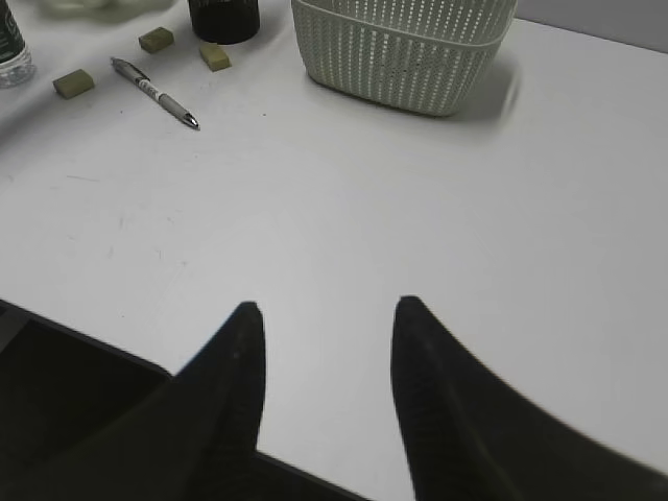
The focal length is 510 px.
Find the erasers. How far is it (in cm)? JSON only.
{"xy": [73, 85], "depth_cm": 51.1}
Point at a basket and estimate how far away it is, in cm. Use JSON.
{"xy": [402, 53], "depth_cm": 46.1}
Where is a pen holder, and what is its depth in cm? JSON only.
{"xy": [224, 16], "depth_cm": 56.2}
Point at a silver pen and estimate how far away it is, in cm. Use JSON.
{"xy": [154, 93], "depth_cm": 52.0}
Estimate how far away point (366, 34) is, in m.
0.460
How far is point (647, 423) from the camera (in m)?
0.335
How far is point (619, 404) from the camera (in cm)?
34.2
